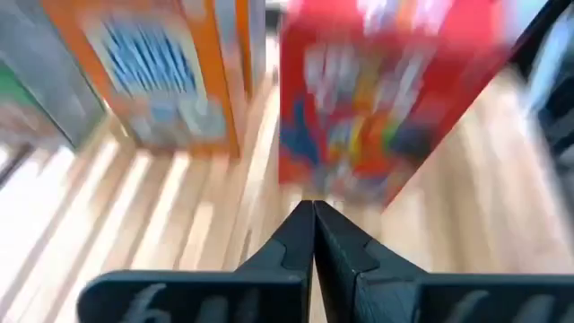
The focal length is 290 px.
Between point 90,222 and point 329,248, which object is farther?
point 90,222

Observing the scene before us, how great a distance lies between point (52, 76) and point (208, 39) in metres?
0.115

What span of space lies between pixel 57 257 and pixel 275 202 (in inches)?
4.97

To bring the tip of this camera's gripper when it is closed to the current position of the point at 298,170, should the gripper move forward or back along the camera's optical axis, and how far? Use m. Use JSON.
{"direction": "forward", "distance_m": 0.060}

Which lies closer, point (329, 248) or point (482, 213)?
point (329, 248)

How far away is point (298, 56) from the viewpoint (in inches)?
3.97

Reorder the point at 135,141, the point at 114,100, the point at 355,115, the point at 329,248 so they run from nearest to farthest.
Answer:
1. the point at 329,248
2. the point at 355,115
3. the point at 114,100
4. the point at 135,141

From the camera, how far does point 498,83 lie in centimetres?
26.0

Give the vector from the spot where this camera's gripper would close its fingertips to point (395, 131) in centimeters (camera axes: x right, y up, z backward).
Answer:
(3.6, 3.3, -1.5)

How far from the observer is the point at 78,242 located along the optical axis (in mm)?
165

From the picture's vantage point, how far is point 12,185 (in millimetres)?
180

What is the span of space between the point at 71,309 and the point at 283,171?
133 millimetres

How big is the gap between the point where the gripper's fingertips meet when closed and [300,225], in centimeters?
3.0

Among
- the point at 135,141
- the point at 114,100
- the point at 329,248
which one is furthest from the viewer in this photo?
the point at 135,141

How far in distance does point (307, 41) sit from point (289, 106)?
0.109ft

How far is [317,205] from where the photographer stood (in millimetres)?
100

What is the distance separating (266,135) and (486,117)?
0.586ft

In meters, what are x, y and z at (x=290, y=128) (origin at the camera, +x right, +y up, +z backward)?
(0.001, 0.017, -0.137)

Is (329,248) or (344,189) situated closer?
(329,248)

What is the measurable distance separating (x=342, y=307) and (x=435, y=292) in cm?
3.9

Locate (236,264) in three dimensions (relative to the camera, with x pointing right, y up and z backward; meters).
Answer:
(-0.030, -0.057, -0.164)

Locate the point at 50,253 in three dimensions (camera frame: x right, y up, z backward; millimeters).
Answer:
(-134, -50, -161)

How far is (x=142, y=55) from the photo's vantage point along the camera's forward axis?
0.422ft

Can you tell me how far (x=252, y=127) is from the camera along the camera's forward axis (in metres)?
0.215

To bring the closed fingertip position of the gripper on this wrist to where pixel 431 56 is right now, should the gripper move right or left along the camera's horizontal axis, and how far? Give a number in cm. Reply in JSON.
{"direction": "right", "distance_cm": 3.5}

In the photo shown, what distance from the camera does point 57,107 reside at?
176 mm

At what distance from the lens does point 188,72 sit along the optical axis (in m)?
0.136
